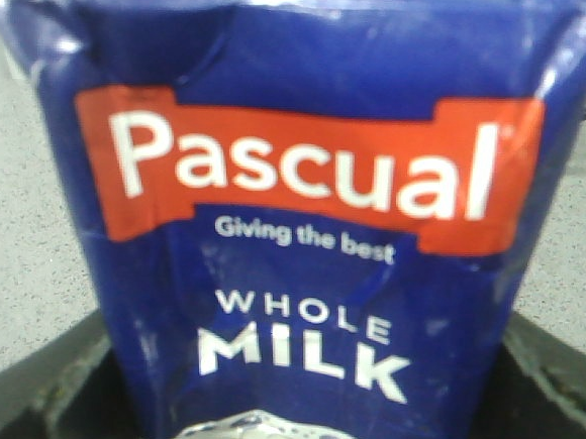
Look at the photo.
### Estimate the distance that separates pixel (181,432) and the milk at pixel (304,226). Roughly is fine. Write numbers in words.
Two inches

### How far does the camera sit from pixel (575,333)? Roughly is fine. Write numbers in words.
Ten inches

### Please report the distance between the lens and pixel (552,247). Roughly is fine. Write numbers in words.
Twelve inches

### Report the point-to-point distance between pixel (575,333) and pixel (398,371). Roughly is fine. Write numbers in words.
Nine inches

